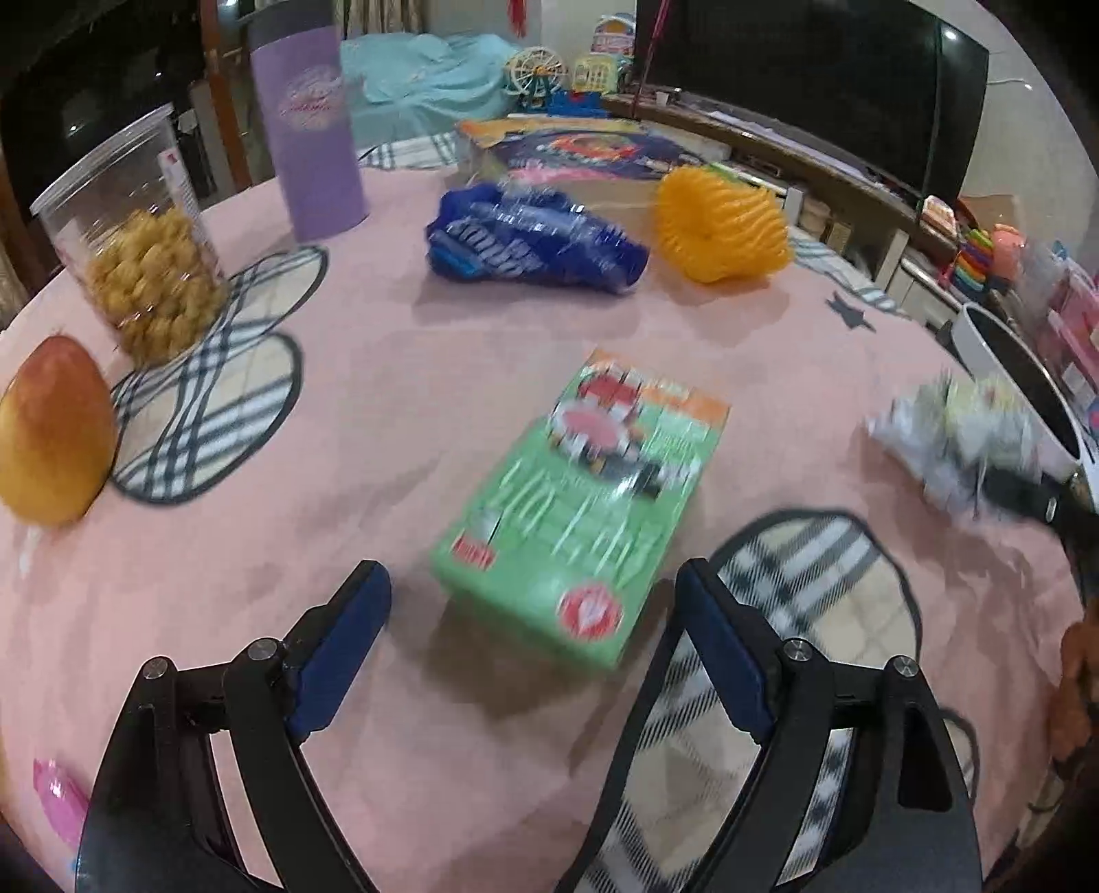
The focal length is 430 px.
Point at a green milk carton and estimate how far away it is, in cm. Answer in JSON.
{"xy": [584, 508], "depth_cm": 10.1}
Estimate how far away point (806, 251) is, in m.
0.260
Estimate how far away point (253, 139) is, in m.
1.469
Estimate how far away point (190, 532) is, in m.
0.121
